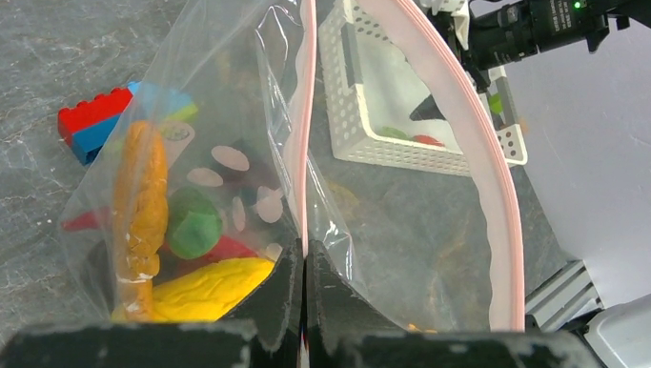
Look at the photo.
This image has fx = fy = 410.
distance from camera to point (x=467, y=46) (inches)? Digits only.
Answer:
16.8
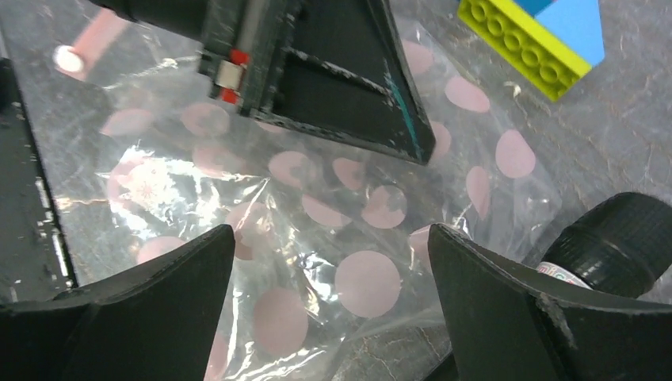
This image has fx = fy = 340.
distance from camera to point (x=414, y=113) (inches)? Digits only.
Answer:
5.5
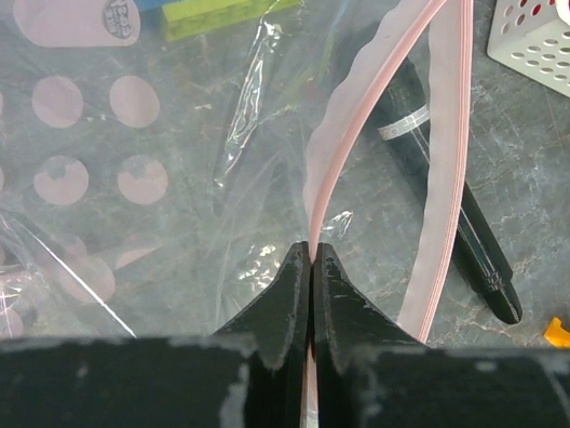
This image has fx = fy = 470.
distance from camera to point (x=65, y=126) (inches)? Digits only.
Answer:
10.6
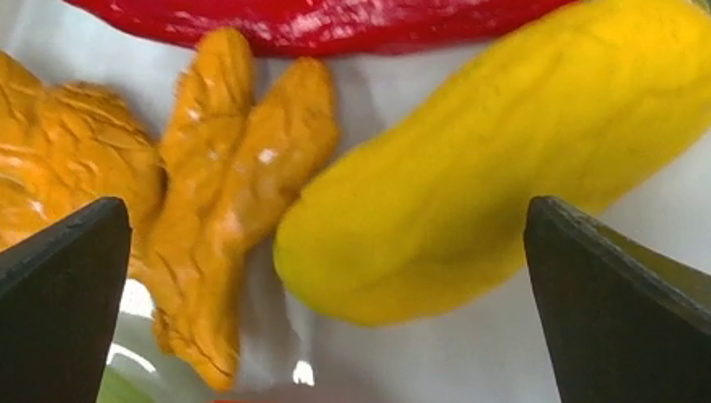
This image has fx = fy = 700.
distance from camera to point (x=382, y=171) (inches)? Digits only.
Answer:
6.5
